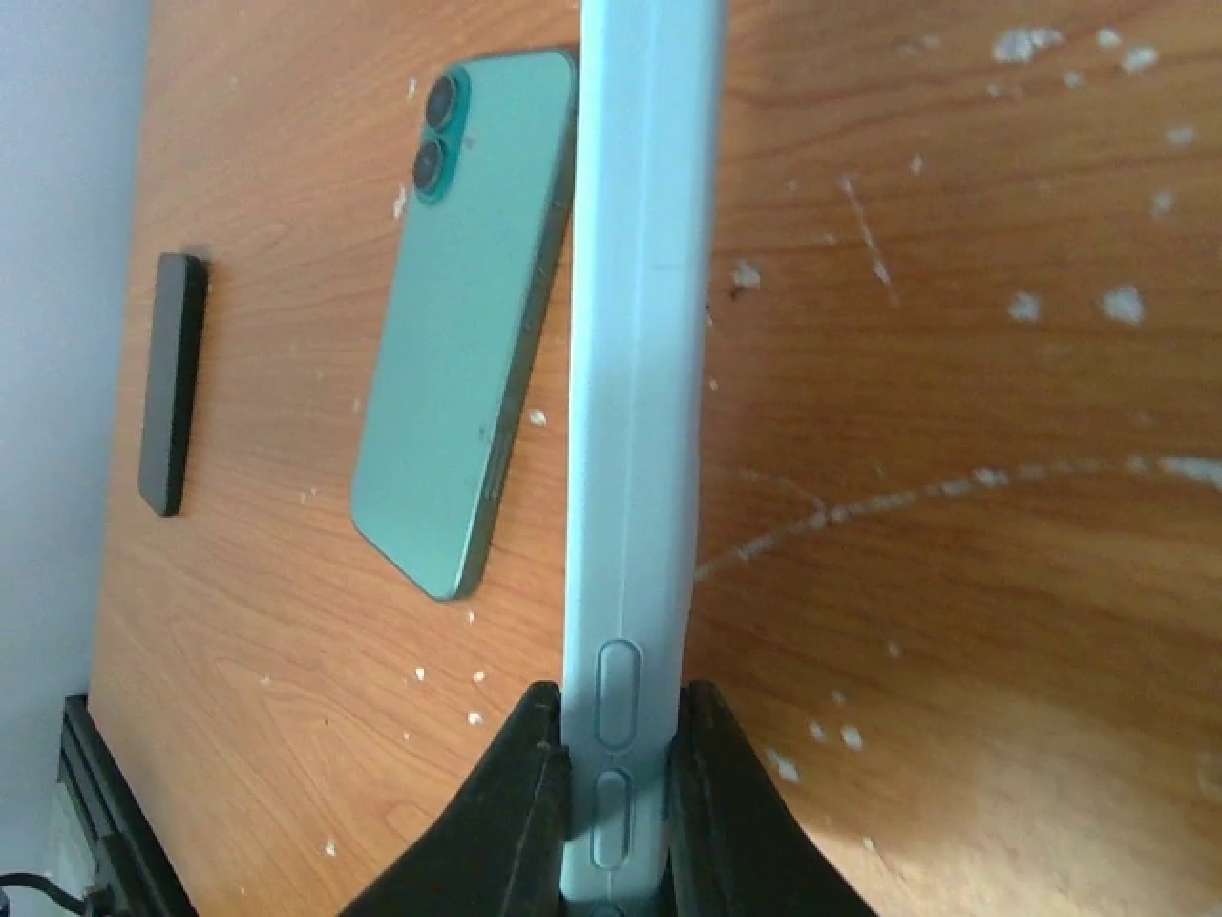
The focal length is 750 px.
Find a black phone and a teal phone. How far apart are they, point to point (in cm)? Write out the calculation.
Black phone: at (180, 297), depth ≈ 39.8 cm
Teal phone: at (489, 201), depth ≈ 19.8 cm
Gap across the image ≈ 20.0 cm
Depth gap = 39.8 - 19.8 = 20.0 cm
Straight-line distance = √(gap across the image² + depth gap²) = √(20.0² + 20.0²) = 28.3 cm
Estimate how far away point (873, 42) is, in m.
0.129
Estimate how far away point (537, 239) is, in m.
0.182
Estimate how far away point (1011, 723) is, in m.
0.107
